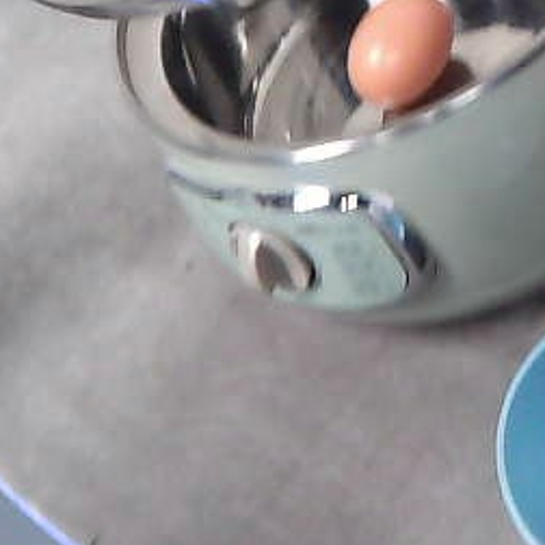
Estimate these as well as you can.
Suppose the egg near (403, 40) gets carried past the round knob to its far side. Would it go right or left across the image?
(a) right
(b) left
(b)
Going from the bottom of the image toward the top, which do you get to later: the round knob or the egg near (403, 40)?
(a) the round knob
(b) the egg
(b)
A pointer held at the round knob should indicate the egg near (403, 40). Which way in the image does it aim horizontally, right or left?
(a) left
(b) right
(b)
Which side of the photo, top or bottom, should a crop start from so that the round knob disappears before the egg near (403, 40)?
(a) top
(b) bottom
(b)
